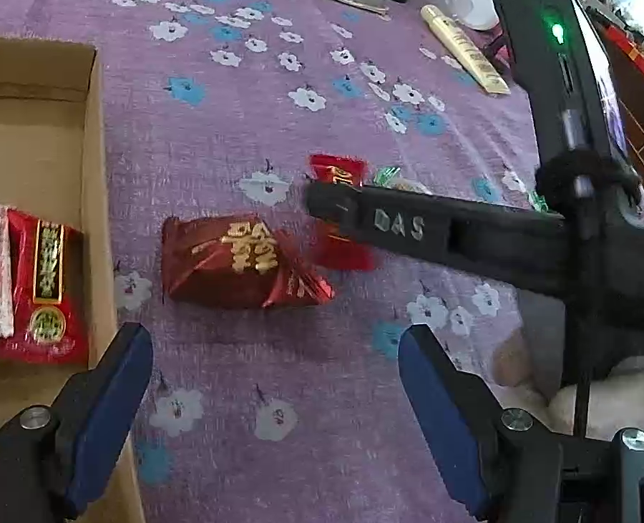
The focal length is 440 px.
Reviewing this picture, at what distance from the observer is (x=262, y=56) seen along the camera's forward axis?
0.979 ft

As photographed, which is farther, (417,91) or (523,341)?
(417,91)

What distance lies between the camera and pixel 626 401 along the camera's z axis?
112mm

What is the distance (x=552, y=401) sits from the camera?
133 millimetres

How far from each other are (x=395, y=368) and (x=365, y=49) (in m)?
0.29

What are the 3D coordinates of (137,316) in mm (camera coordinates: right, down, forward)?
(-75, 24, 168)

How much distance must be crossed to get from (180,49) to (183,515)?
278 millimetres

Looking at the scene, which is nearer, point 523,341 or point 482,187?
point 523,341

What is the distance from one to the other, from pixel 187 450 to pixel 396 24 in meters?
0.46

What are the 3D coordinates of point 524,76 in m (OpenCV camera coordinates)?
(0.065, -0.055, 0.118)

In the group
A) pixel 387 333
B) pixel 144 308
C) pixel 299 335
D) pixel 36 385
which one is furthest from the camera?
pixel 387 333

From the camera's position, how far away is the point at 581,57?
4.10 inches

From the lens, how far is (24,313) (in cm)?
12.9

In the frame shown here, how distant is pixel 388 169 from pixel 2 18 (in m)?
0.29

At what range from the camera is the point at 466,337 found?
23.6 cm

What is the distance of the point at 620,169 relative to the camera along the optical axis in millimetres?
101

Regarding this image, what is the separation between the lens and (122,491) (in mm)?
109

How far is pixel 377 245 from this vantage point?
0.14m

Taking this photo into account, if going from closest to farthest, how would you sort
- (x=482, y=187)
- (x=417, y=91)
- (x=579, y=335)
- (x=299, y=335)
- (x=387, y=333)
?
(x=579, y=335) → (x=299, y=335) → (x=387, y=333) → (x=482, y=187) → (x=417, y=91)

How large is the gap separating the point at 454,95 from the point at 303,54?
15.9cm

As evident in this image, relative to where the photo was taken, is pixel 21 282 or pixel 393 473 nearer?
pixel 21 282

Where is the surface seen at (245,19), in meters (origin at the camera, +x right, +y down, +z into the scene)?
(-0.060, -0.199, 0.319)

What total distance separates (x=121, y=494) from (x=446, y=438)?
95mm
